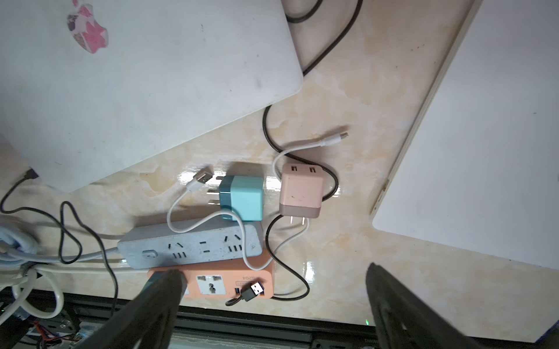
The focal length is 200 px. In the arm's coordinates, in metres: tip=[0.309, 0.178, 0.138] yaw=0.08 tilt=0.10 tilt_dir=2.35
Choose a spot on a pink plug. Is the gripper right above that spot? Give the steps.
Pink plug: pixel (300, 189)
Where the gripper would land: (282, 182)
Error right in the picture ≈ 0.019 m
Error up in the picture ≈ -0.007 m
Picture right, in the arm's axes = (cos(yaw), sin(yaw)) = (cos(0.08), sin(0.08)) = (0.997, 0.080)
Picture up, in the arm's axes = (-sin(yaw), cos(yaw)) = (-0.080, 0.997)
Move = error right × picture right + error up × picture up = 0.019 × (0.997, 0.080) + (-0.007) × (-0.080, 0.997) = (0.020, -0.005) m
Goal = tip + move = (0.309, 0.178) + (0.020, -0.005) = (0.329, 0.173) m
Distance to move = √(0.020² + (-0.005)²) = 0.021 m
Lined up (within 0.02 m)? 0.021 ≥ 0.02, so no
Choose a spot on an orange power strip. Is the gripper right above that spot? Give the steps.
Orange power strip: pixel (229, 271)
Where the gripper would land: (282, 182)
Error right in the picture ≈ -0.061 m
Error up in the picture ≈ -0.113 m
Picture right, in the arm's axes = (cos(yaw), sin(yaw)) = (cos(0.08), sin(0.08)) = (0.997, 0.080)
Picture up, in the arm's axes = (-sin(yaw), cos(yaw)) = (-0.080, 0.997)
Move = error right × picture right + error up × picture up = -0.061 × (0.997, 0.080) + (-0.113) × (-0.080, 0.997) = (-0.052, -0.118) m
Goal = tip + move = (0.309, 0.178) + (-0.052, -0.118) = (0.257, 0.060) m
Distance to move = √((-0.052)² + (-0.118)²) = 0.129 m
Lined up (within 0.02 m)? 0.129 ≥ 0.02, so no
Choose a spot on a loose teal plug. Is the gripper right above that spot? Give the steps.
Loose teal plug: pixel (242, 198)
Where the gripper would land: (282, 182)
Error right in the picture ≈ -0.041 m
Error up in the picture ≈ -0.019 m
Picture right, in the arm's axes = (cos(yaw), sin(yaw)) = (cos(0.08), sin(0.08)) = (0.997, 0.080)
Picture up, in the arm's axes = (-sin(yaw), cos(yaw)) = (-0.080, 0.997)
Move = error right × picture right + error up × picture up = -0.041 × (0.997, 0.080) + (-0.019) × (-0.080, 0.997) = (-0.039, -0.022) m
Goal = tip + move = (0.309, 0.178) + (-0.039, -0.022) = (0.270, 0.156) m
Distance to move = √((-0.039)² + (-0.022)²) = 0.045 m
Lined up (within 0.02 m)? 0.045 ≥ 0.02, so no
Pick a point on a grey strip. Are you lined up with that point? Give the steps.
Grey strip: pixel (194, 245)
Where the gripper would land: (282, 182)
Error right in the picture ≈ -0.102 m
Error up in the picture ≈ -0.080 m
Picture right, in the arm's axes = (cos(yaw), sin(yaw)) = (cos(0.08), sin(0.08)) = (0.997, 0.080)
Picture up, in the arm's axes = (-sin(yaw), cos(yaw)) = (-0.080, 0.997)
Move = error right × picture right + error up × picture up = -0.102 × (0.997, 0.080) + (-0.080) × (-0.080, 0.997) = (-0.095, -0.088) m
Goal = tip + move = (0.309, 0.178) + (-0.095, -0.088) = (0.214, 0.090) m
Distance to move = √((-0.095)² + (-0.088)²) = 0.129 m
Lined up (within 0.02 m)? 0.129 ≥ 0.02, so no
